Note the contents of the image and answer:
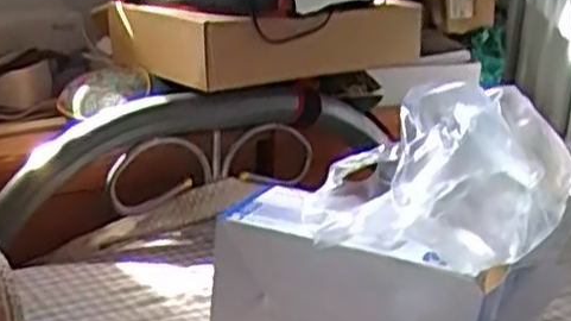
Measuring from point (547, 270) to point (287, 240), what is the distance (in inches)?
9.52

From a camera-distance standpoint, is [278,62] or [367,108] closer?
[278,62]

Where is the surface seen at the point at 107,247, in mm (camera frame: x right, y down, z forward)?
(-220, 108, 1034)

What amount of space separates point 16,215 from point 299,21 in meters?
0.415

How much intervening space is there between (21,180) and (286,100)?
359mm

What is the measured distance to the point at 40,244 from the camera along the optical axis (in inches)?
40.41

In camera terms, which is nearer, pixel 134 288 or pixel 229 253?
pixel 229 253

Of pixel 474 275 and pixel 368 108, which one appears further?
pixel 368 108

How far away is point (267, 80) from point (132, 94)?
182 millimetres

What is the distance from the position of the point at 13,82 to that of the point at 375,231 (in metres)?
0.636

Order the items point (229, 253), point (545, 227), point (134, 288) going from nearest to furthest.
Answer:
1. point (545, 227)
2. point (229, 253)
3. point (134, 288)

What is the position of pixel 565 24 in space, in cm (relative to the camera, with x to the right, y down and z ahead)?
(45.9, -22.2, 140.1)

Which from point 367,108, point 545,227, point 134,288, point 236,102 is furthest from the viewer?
point 367,108

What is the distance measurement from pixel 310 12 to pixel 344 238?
430 millimetres

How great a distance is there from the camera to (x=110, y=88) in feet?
3.484

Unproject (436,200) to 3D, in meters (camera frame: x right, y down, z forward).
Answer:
(0.118, 0.031, 0.663)

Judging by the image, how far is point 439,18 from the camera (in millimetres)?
1518

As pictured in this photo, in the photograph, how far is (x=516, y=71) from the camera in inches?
59.58

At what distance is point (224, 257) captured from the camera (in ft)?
2.621

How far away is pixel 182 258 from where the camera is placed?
0.957 m

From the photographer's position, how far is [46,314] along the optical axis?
2.678 ft

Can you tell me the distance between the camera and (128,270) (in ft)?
2.967

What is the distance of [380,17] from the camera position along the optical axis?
1.163 metres
